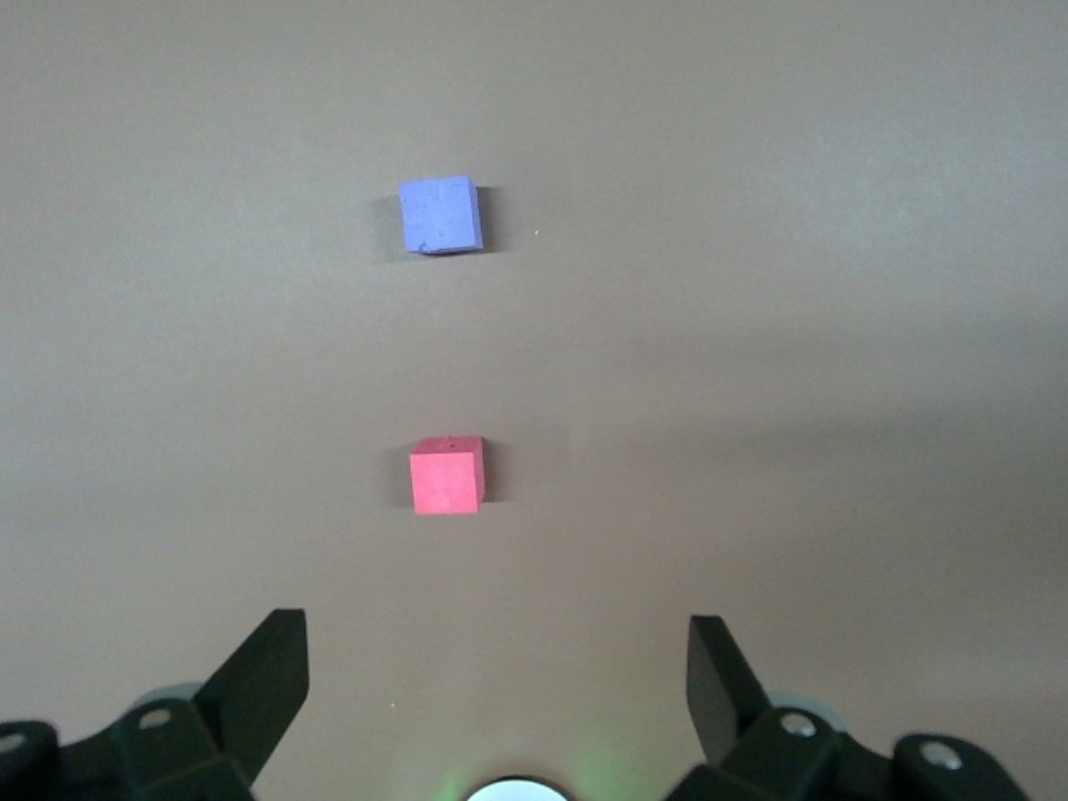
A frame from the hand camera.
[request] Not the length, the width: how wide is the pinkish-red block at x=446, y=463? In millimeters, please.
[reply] about 67 millimeters
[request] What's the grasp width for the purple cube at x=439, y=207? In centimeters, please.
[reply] about 6 centimeters
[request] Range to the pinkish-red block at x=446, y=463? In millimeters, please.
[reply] about 600 millimeters
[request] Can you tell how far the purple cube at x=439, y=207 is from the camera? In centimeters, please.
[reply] about 56 centimeters
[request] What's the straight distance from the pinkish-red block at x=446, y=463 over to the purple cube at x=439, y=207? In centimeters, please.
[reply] about 23 centimeters
